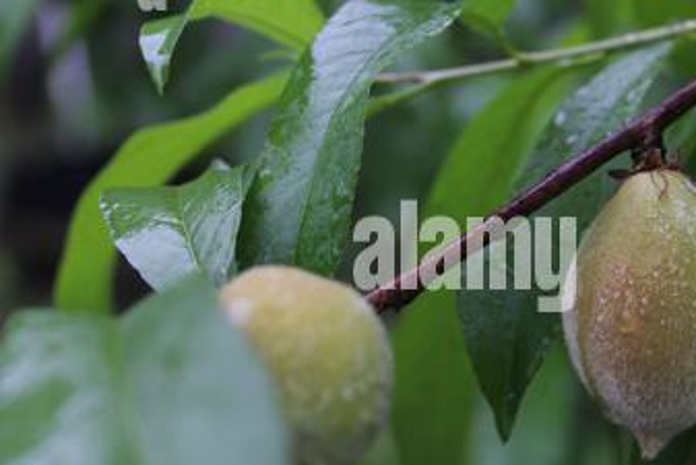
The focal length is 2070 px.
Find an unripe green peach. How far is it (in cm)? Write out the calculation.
Pixel: (657, 308)
Opposite edges: (653, 457), (659, 170)
Size in the image = √((659 − 653)² + (457 − 170)²) = 287 px
True size ≈ 4.1 cm
Distance = focal length × true size ÷ size in the image = 2070 × 4.1 ÷ 287 = 29.6 cm
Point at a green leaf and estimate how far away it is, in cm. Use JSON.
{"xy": [436, 317], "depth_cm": 42.1}
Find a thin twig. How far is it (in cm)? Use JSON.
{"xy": [604, 151], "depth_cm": 31.7}
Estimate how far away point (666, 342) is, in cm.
29.5
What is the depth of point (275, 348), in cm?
25.9
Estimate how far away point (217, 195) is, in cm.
31.9
